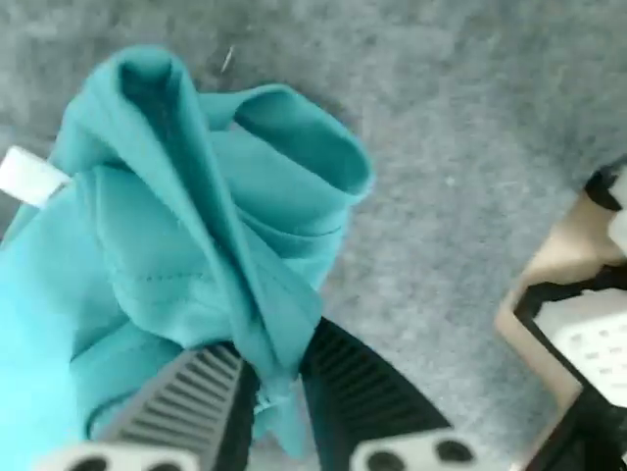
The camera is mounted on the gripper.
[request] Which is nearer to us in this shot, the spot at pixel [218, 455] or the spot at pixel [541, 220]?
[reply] The spot at pixel [218, 455] is nearer the lens.
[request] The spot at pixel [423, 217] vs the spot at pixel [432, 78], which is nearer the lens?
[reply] The spot at pixel [432, 78], by the look of it.
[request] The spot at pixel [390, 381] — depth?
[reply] Somewhere near 9.6 centimeters.
